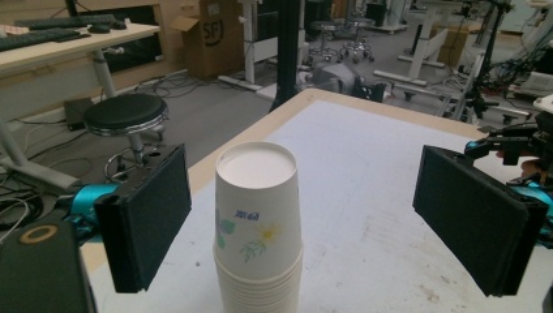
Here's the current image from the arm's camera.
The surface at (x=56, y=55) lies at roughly four feet from the camera.
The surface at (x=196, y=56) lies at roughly eight feet from the camera.
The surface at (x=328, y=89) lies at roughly seven feet from the camera.
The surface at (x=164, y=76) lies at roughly nine feet from the camera.
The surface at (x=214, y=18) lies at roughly eight feet from the camera.
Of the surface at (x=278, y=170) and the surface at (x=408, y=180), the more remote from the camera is the surface at (x=408, y=180).
